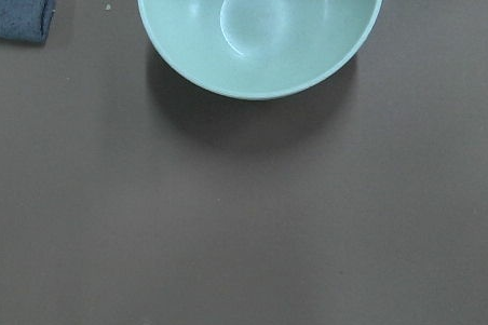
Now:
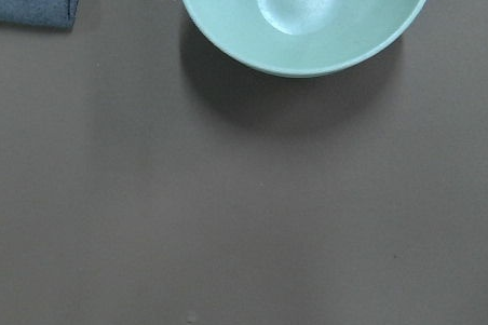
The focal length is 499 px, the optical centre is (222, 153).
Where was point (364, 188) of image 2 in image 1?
[314, 205]
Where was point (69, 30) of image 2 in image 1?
[42, 45]
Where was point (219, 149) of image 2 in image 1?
[179, 164]
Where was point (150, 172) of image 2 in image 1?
[113, 183]
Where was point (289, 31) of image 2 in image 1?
[249, 56]
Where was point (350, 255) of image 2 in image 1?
[298, 269]
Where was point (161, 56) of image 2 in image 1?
[128, 73]
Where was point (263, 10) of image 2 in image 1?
[225, 35]
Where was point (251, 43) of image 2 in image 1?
[209, 65]
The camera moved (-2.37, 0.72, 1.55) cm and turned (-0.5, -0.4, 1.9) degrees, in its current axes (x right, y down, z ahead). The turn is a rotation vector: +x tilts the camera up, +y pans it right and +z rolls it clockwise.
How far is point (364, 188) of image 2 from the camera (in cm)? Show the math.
In image 1: (314, 205)
Lens distortion: small
Without the rotation = (314, 205) rotated by (0.5, 0.4, -1.9) degrees = (319, 198)
Parallax in x = 319 - 364 = -45 px
Pixels from centre = 319 - 222 = 97 px
Depth = (focal length * move right - pixels from centre * move ahead) / parallax = (499 * (-2.37) - 97 * 1.55) / (-45) = (-1182.63 - 150.35) / (-45) = -1332.98 / (-45) = 29.6 cm
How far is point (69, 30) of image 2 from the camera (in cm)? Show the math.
In image 1: (42, 45)
Lens distortion: small
Without the rotation = (42, 45) rotated by (0.5, 0.4, -1.9) degrees = (42, 47)
Parallax in x = 42 - 69 = -27 px
Pixels from centre = 42 - 222 = -180 px
Depth = (focal length * move right - pixels from centre * move ahead) / parallax = (499 * (-2.37) - (-180) * 1.55) / (-27) = (-1182.63 - (-279)) / (-27) = -903.63 / (-27) = 33.5 cm
